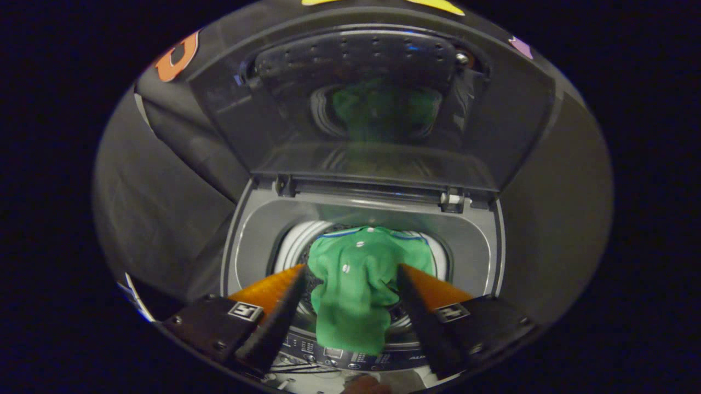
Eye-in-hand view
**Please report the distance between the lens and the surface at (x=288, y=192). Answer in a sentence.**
Looking through the camera, the surface at (x=288, y=192) is about 10.2 inches away.

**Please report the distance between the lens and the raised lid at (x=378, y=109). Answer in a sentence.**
Looking through the camera, the raised lid at (x=378, y=109) is about 5.9 inches away.

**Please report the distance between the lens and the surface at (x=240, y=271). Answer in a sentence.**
Looking through the camera, the surface at (x=240, y=271) is about 7.7 inches away.

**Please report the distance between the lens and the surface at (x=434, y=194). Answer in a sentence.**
Looking through the camera, the surface at (x=434, y=194) is about 9.1 inches away.

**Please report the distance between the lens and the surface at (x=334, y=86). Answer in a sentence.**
Looking through the camera, the surface at (x=334, y=86) is about 5.1 inches away.

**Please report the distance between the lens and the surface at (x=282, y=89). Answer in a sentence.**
Looking through the camera, the surface at (x=282, y=89) is about 5.3 inches away.

